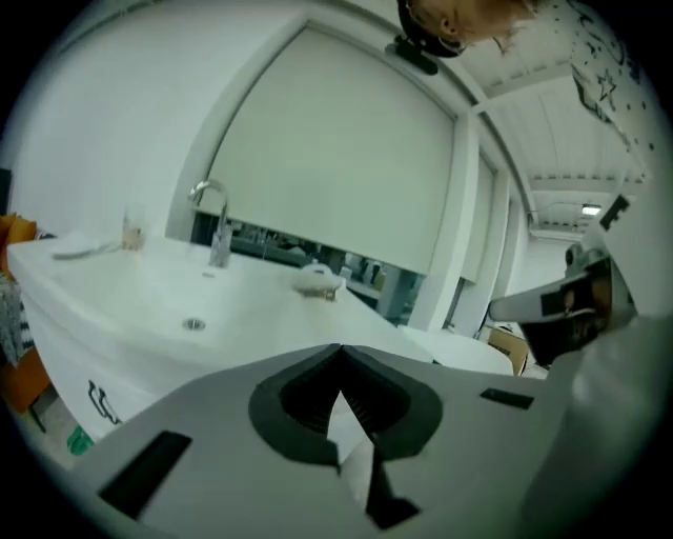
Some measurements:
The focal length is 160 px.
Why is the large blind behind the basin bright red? It is pale, not red.
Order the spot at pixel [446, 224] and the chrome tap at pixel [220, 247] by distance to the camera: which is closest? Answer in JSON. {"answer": "chrome tap at pixel [220, 247]"}
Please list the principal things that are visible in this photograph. The photograph shows a white basin with a metal tap, a drinking glass, pale window blinds, a cardboard box, part of a person and a gripper.
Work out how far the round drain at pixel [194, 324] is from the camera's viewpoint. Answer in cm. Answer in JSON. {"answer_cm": 19.4}
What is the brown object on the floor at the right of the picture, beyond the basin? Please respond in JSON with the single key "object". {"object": "cardboard box"}
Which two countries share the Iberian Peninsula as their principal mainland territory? Spain and Portugal are the two principal countries of the Iberian Peninsula.
